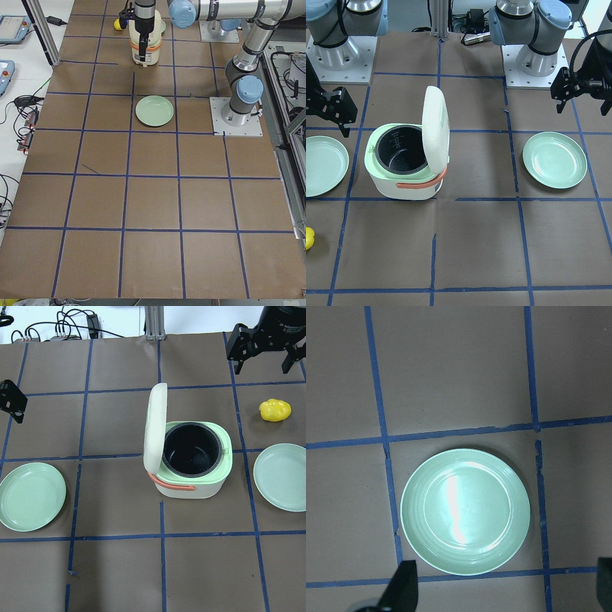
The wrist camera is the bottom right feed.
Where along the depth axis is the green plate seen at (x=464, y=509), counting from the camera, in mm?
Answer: 481 mm.
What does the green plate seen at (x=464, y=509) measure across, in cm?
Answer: 20.7 cm.
